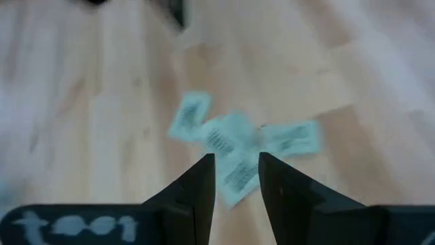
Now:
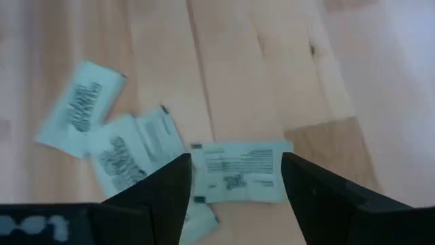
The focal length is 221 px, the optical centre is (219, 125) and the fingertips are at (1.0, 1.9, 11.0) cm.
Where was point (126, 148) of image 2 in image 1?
[218, 133]
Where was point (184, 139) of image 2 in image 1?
[252, 125]
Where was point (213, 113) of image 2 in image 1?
[268, 109]
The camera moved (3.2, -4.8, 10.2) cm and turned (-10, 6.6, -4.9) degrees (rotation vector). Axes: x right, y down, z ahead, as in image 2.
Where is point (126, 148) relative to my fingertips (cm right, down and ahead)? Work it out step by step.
In image 1: (218, 133)
Lens distortion: small
With the camera's turn undone = (218, 133) rotated by (10, -6.6, 4.9) degrees = (193, 93)
Parallax in x = 193 - 126 = 67 px
Pixels from centre = 193 - 219 = -26 px
Depth = (focal length * move right - pixels from centre * move ahead) / parallax = (221 * 3.2 - (-26) * 10.2) / 67 = (707.2 - (-265.2)) / 67 = 972.4 / 67 = 14.5 cm
Right of the camera = (x - centre x) * depth / focal length = (126 - 219) * 14.5 / 221 = -6.1 cm
Down from the camera = (y - centre y) * depth / focal length = (148 - 125) * 14.5 / 221 = 1.5 cm
From the fingertips = (right, down, depth) - fingertips = (-6.1, 1.5, 14.5) - (1.0, 1.9, 11.0) = (-7.1, -0.4, 3.5) cm
Between the fingers? no
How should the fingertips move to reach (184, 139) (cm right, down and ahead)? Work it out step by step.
In image 1: (252, 125)
Lens distortion: small
With the camera's turn undone = (252, 125) rotated by (10, -6.6, 4.9) degrees = (228, 88)
Parallax in y = 88 - 139 = -51 px
Pixels from centre = 88 - 125 = -37 px
Depth = (focal length * move down - pixels from centre * move ahead) / parallax = (221 * (-4.8) - (-37) * 10.2) / (-51) = (-1060.8 - (-377.4)) / (-51) = -683.4 / (-51) = 13.4 cm
Right of the camera = (x - centre x) * depth / focal length = (184 - 219) * 13.4 / 221 = -2.1 cm
Down from the camera = (y - centre y) * depth / focal length = (139 - 125) * 13.4 / 221 = 0.8 cm
From the fingertips = (right, down, depth) - fingertips = (-2.1, 0.8, 13.4) - (1.0, 1.9, 11.0) = (-3.1, -1.1, 2.4) cm
Between the fingers? no
